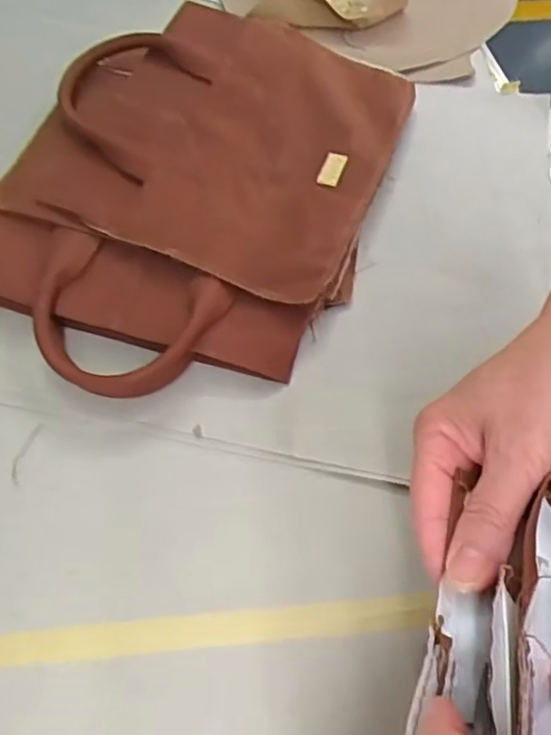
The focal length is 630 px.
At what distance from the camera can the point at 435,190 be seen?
0.499 meters

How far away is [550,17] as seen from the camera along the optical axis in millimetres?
1738

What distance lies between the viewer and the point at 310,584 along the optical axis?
14.86 inches

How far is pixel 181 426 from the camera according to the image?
0.420m

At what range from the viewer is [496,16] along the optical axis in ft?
1.916

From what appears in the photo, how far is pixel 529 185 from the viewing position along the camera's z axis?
49.6cm

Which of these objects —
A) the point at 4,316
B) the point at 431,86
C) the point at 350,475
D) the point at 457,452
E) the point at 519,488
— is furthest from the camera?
the point at 431,86

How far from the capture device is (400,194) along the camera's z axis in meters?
0.497

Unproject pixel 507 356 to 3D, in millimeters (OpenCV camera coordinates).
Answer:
(99, -5, 260)

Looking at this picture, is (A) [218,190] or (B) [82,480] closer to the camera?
(B) [82,480]

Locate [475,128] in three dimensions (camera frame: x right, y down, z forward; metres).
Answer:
(0.173, -0.206, 0.522)

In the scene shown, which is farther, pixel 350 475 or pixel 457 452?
pixel 350 475

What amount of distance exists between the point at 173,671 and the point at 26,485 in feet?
0.477

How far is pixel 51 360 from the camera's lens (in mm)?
407

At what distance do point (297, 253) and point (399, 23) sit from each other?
0.305m

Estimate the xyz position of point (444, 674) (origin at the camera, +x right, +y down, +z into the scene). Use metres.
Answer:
(0.062, 0.111, 0.228)

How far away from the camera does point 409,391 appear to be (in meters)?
0.422

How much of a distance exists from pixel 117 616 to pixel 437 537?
0.693 feet

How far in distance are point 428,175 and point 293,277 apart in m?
0.171

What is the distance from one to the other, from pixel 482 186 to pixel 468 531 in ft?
1.139

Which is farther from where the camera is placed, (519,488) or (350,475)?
(350,475)

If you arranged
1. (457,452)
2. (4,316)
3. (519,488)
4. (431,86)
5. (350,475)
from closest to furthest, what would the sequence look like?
(519,488)
(457,452)
(350,475)
(4,316)
(431,86)

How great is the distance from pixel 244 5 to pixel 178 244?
33.1 cm
